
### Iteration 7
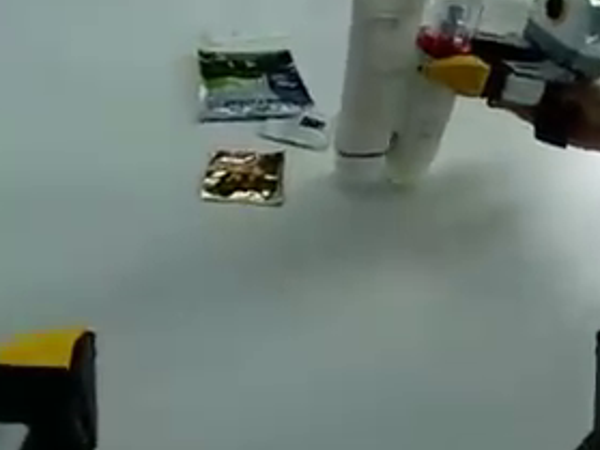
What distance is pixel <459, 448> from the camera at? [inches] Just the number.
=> 8.6
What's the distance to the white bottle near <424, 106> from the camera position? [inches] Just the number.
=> 12.7

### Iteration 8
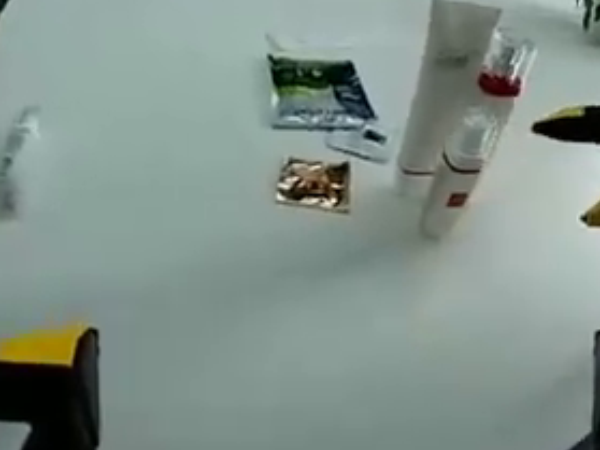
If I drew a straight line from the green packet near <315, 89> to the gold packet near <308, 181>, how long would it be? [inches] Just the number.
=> 6.3
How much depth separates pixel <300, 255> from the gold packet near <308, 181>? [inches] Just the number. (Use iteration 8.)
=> 2.2
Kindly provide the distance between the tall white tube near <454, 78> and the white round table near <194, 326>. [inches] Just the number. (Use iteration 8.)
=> 10.4

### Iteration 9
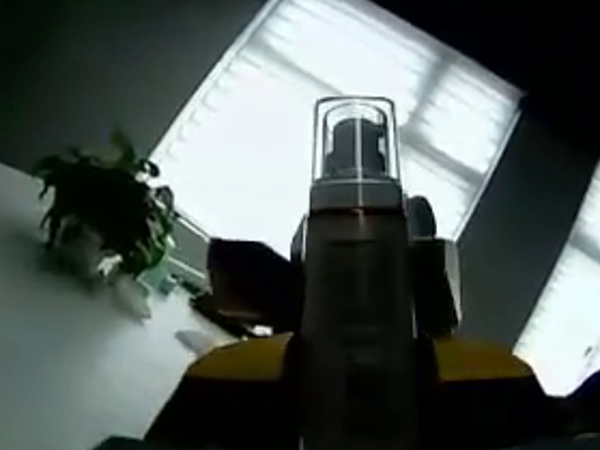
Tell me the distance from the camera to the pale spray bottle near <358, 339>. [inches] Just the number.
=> 4.4
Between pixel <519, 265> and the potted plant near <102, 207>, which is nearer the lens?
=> potted plant near <102, 207>
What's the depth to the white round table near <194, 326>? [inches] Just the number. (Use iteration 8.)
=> 11.9
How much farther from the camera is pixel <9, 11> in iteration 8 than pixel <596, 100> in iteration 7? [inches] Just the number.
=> 11.6
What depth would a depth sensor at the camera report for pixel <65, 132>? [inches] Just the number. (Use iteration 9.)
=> 100.4
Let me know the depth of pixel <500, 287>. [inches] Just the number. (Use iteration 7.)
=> 11.9
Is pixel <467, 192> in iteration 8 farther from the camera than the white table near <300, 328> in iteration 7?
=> yep
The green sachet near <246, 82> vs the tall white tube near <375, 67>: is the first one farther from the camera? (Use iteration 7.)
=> yep
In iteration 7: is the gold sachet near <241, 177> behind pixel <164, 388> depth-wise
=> yep
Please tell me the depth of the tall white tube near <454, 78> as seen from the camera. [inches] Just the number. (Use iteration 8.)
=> 12.6
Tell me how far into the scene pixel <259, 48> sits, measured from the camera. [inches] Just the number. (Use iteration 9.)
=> 104.3
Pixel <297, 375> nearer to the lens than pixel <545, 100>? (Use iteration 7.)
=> yep
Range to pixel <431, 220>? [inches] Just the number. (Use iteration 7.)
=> 13.7
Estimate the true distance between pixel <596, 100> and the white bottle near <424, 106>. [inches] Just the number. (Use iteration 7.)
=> 6.2
